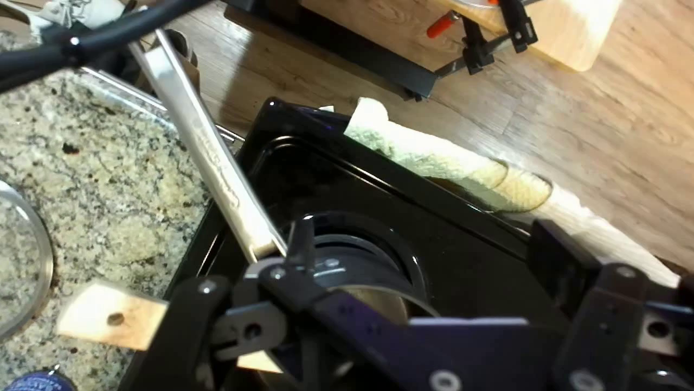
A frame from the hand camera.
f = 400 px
**Question:** Checking: how far is pixel (x=418, y=67) from my camera right now? Answer in m.
**Answer:** Pixel (x=418, y=67) appears at a camera distance of 1.237 m.

**Question:** Please report the distance between the lens and pixel (x=233, y=141). Answer in m.
**Answer:** The distance from the camera to pixel (x=233, y=141) is 0.394 m.

**Question:** In this picture, how far from the camera is pixel (x=102, y=170)? Answer in m.
**Answer:** In this image, the depth of pixel (x=102, y=170) is roughly 0.384 m.

**Question:** How much distance lies between pixel (x=557, y=79) and pixel (x=418, y=67), point to point? Answer in m.
**Answer:** Between pixel (x=557, y=79) and pixel (x=418, y=67), the distance is 0.560 m.

**Question:** How far into the scene is pixel (x=354, y=288), counting from the camera? Answer in m.
**Answer:** Pixel (x=354, y=288) sits 0.259 m from the camera.

**Question:** What is the distance between the camera and pixel (x=55, y=88)? Answer in m.
**Answer:** The camera depth at pixel (x=55, y=88) is 0.370 m.

**Question:** distance camera pixel (x=135, y=126)
Answer in m.
**Answer:** Seen from the camera, pixel (x=135, y=126) lies at a depth of 0.385 m.

**Question:** What's the distance from my viewpoint to pixel (x=557, y=79)? Answer in m.
**Answer:** In camera coordinates, pixel (x=557, y=79) has a depth of 1.423 m.

